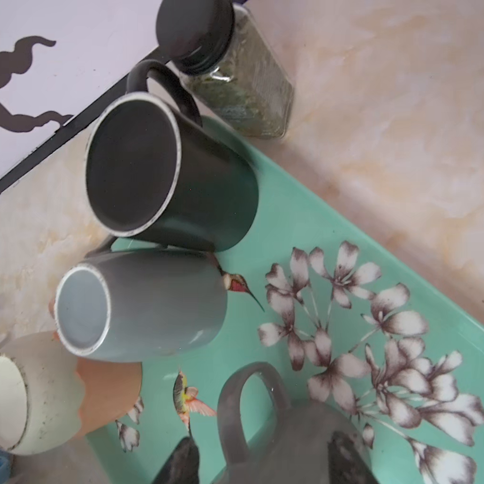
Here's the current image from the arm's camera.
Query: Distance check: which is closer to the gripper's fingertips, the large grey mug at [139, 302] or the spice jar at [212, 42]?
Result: large grey mug
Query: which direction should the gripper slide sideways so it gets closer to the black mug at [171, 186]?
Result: left
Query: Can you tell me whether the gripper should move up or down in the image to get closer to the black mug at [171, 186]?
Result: up
